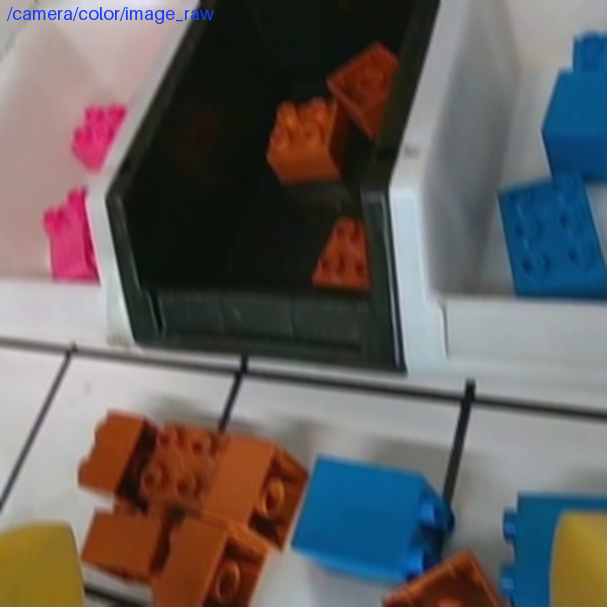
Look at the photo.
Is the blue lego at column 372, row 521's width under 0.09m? Yep.
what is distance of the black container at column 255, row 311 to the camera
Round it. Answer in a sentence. The distance from the camera to the black container at column 255, row 311 is 0.30m.
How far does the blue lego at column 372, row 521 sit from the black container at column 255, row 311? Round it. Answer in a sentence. In the real scene, the black container at column 255, row 311 and the blue lego at column 372, row 521 are separated by 0.09m, point to point.
